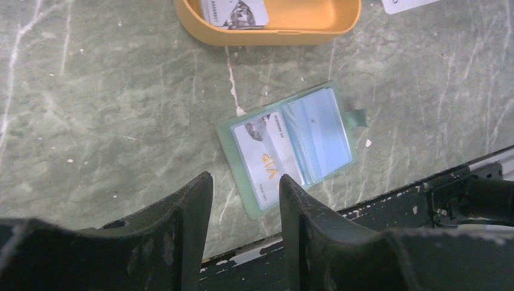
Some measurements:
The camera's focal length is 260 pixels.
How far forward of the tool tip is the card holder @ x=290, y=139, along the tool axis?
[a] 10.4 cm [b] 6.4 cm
[a]
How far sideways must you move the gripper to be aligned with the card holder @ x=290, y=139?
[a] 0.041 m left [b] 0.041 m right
[b]
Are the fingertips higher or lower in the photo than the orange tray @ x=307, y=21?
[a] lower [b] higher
[a]
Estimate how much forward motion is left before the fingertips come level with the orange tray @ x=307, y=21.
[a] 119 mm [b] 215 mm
[b]
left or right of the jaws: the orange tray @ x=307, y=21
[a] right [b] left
[a]
